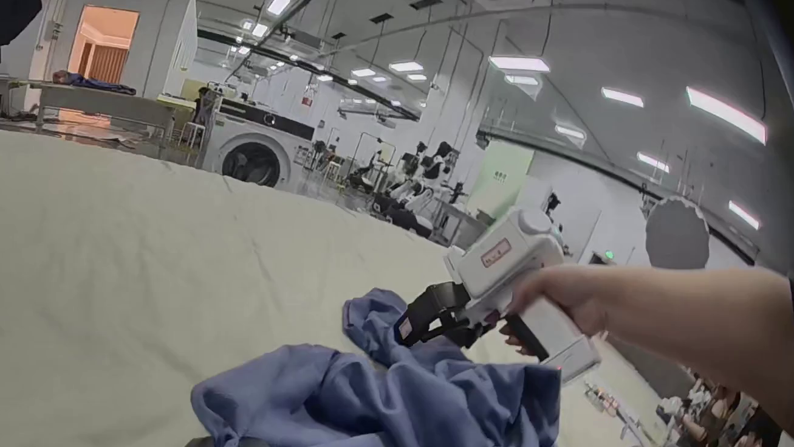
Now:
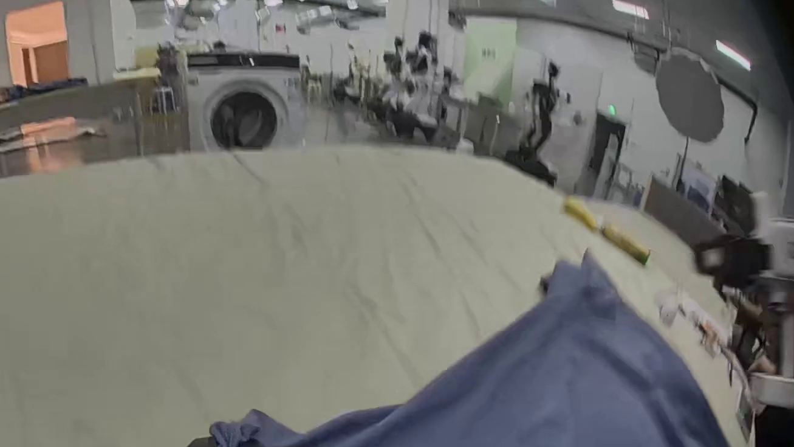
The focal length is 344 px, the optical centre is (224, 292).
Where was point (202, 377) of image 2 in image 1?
[152, 242]
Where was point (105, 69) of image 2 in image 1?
[152, 88]
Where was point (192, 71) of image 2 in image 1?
[221, 114]
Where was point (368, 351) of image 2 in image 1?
[249, 265]
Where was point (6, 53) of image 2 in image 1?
[72, 41]
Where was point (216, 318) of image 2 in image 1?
[170, 229]
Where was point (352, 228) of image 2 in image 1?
[279, 229]
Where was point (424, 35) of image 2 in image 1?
[445, 145]
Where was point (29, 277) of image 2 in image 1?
[69, 185]
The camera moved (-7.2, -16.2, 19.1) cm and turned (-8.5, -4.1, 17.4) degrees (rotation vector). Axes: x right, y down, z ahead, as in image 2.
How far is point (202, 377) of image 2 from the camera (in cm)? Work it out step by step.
In image 1: (152, 242)
Lens distortion: small
Without the rotation = (152, 242) rotated by (8.5, 4.1, -17.4) degrees = (156, 211)
Parallax in y = 211 - 377 = -166 px
Pixels from centre = 211 - 292 = -81 px
Depth = (focal length * move down - pixels from centre * move ahead) / parallax = (344 * (-16.2) - (-81) * 19.1) / (-166) = (-5572.8 - (-1547.1)) / (-166) = -4025.7 / (-166) = 24.3 cm
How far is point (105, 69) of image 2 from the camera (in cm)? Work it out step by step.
In image 1: (152, 88)
Lens distortion: too large to triangulate
Depth: about 499.7 cm
